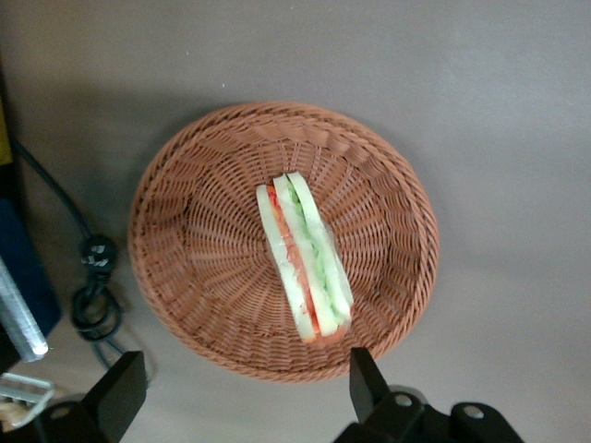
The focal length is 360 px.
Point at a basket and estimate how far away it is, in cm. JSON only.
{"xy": [185, 268], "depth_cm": 39.2}
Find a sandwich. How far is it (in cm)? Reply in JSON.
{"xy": [303, 262], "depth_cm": 29.0}
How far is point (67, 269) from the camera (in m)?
0.424
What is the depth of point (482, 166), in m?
0.344
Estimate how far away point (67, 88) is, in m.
0.348
